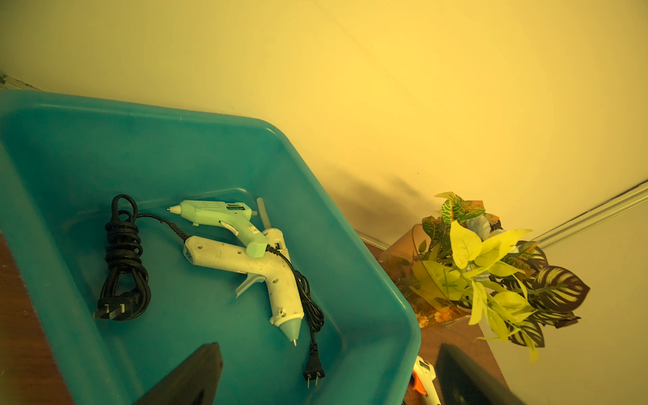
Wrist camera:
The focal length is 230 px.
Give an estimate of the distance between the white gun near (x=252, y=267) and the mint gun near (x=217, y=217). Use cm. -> 8.5
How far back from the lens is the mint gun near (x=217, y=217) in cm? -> 32.9
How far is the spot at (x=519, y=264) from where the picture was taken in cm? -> 36.1
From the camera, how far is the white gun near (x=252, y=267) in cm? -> 31.9
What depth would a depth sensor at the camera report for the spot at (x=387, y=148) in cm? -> 43.5
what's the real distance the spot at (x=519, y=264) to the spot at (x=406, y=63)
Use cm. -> 33.9
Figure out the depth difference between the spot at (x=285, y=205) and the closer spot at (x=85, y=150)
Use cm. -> 17.0
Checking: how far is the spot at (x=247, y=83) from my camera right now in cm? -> 33.7
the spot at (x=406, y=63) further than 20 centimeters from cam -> yes
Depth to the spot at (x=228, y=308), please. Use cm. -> 29.8
